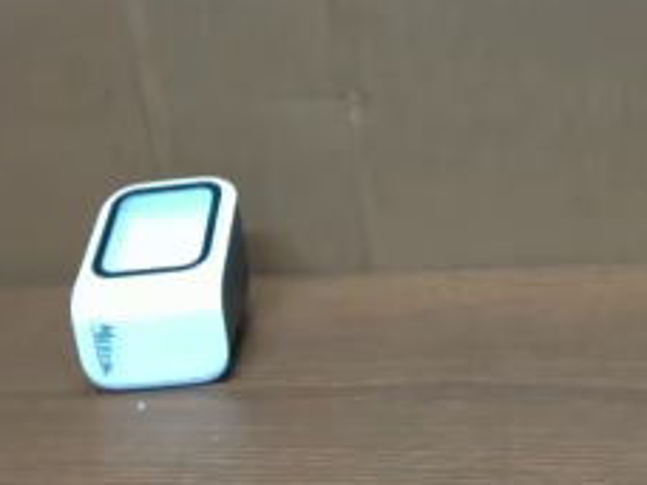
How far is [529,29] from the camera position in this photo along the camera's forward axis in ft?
1.890

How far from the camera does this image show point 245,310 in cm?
62.8

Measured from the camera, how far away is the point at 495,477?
41.2cm

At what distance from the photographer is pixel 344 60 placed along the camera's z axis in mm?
615

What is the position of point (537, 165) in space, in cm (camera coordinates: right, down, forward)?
(14.2, -5.0, 60.6)

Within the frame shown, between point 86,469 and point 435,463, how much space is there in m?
0.180

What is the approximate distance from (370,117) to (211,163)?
123 millimetres

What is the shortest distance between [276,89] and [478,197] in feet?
0.506

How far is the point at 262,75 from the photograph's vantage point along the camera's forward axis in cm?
63.4

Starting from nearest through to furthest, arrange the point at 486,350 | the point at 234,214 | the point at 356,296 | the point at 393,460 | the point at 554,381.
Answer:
the point at 393,460, the point at 554,381, the point at 486,350, the point at 234,214, the point at 356,296

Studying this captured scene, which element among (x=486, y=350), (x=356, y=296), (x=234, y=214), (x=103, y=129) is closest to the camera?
(x=486, y=350)

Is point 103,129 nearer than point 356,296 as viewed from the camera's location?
No

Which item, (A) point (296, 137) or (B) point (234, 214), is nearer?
(B) point (234, 214)

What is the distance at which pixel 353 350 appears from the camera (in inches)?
21.67

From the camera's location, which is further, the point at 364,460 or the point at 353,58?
the point at 353,58

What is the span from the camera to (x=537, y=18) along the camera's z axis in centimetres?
57.2

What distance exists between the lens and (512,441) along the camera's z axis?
0.437m

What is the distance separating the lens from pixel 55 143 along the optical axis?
0.698m

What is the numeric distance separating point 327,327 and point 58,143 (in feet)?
0.853

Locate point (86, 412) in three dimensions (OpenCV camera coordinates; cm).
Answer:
(-13.5, 9.8, 52.8)

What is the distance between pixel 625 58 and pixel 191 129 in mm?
296

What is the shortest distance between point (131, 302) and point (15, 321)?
188 mm

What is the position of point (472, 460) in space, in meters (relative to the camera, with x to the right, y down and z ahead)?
(0.071, 0.104, 0.427)
